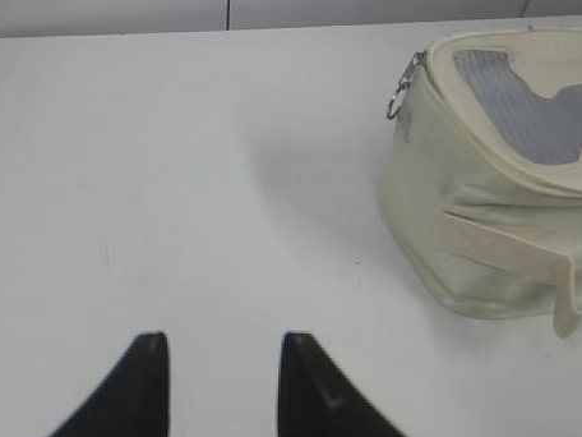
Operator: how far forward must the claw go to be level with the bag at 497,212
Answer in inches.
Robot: 10.2 inches.
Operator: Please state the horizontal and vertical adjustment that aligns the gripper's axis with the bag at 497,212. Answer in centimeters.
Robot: Right 17.1 centimeters, then down 6.7 centimeters.
